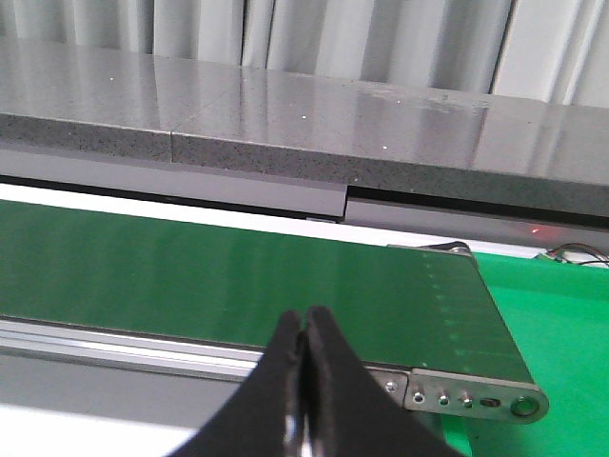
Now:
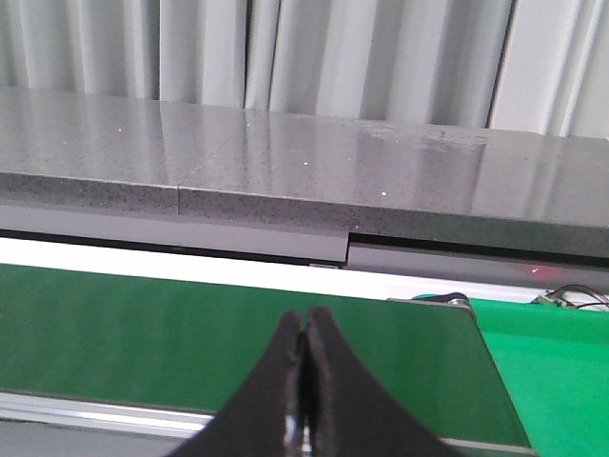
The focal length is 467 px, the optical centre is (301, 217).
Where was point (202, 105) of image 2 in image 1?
[197, 60]
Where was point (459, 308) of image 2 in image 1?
[460, 256]
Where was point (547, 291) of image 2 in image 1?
[547, 250]
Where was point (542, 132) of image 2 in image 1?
[545, 100]
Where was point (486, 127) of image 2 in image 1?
[489, 93]
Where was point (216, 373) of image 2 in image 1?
[209, 306]
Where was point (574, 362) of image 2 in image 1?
[573, 316]
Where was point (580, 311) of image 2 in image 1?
[580, 267]
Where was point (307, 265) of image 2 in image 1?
[304, 218]
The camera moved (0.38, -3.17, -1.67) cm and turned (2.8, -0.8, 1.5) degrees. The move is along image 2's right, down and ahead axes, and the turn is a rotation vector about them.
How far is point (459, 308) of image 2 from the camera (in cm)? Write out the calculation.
In image 1: (460, 256)
Lens distortion: small
Without the rotation = (460, 256) rotated by (-2.8, 0.8, -1.5) degrees = (469, 275)
Parallax in y = 275 - 308 = -33 px
Pixels from centre = 275 - 217 = 58 px
Depth = (focal length * move down - pixels from centre * move ahead) / parallax = (467 * (-3.17) - 58 * (-1.67)) / (-33) = (-1480.39 - (-96.86)) / (-33) = -1383.53 / (-33) = 41.9 cm
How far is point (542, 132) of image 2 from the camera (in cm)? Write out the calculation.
In image 1: (545, 100)
Lens distortion: small
Without the rotation = (545, 100) rotated by (-2.8, 0.8, -1.5) degrees = (548, 117)
Parallax in y = 117 - 132 = -15 px
Pixels from centre = 117 - 217 = -100 px
Depth = (focal length * move down - pixels from centre * move ahead) / parallax = (467 * (-3.17) - (-100) * (-1.67)) / (-15) = (-1480.39 - 167) / (-15) = -1647.39 / (-15) = 109.8 cm
